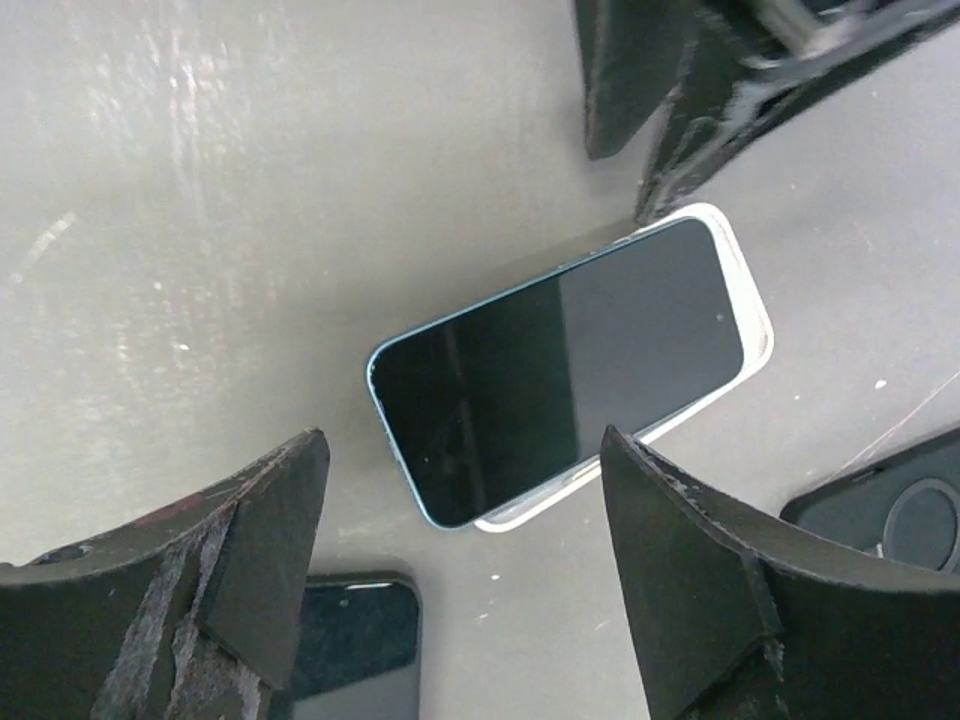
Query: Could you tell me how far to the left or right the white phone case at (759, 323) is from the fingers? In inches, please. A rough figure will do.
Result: Right: 5 in
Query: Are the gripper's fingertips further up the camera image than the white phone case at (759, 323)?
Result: No
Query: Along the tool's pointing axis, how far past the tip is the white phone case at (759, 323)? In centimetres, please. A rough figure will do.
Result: Approx. 10 cm
